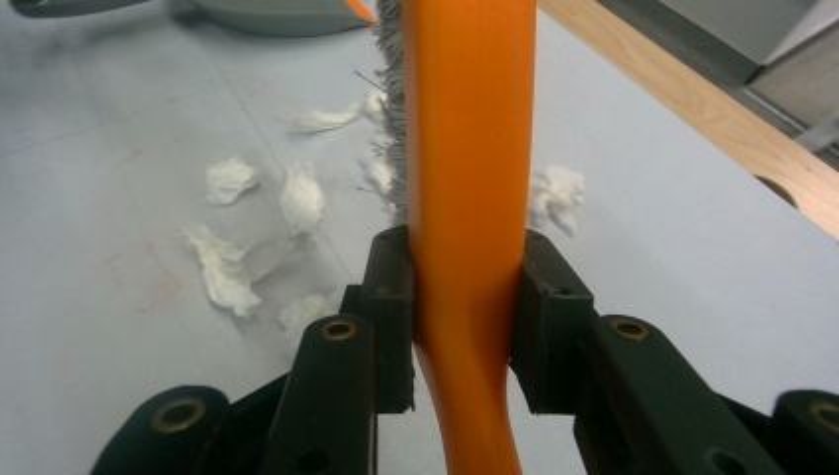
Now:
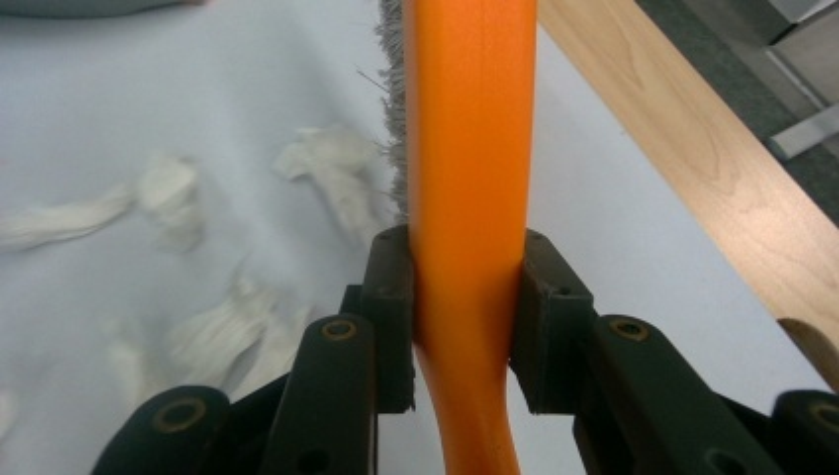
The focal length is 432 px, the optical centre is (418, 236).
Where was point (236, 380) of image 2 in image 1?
hidden
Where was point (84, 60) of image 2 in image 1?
[319, 56]
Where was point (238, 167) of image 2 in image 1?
hidden
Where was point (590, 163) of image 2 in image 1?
[606, 91]
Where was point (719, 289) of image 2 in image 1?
[698, 148]
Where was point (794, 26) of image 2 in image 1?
[763, 68]
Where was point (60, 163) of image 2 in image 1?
[319, 100]
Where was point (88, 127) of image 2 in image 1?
[328, 85]
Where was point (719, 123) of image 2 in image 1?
[685, 77]
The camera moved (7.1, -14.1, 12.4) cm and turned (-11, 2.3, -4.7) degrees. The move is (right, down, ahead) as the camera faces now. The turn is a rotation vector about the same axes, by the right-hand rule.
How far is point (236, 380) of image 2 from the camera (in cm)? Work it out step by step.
In image 1: hidden, so can't triangulate
Depth by eye ≈ 15.7 cm
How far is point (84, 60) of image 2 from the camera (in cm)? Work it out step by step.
In image 1: (319, 56)
Lens distortion: small
Without the rotation = (319, 56) rotated by (11, -2.3, 4.7) degrees = (309, -63)
Disparity in x = 309 - 84 = 225 px
Pixels from centre = 309 - 418 = -109 px
Depth = (focal length · move right - pixels from centre · move ahead) / disparity = (432 · 7.1 - (-109) · 12.4) / 225 = (3067.2 - (-1351.6)) / 225 = 4418.8 / 225 = 19.6 cm
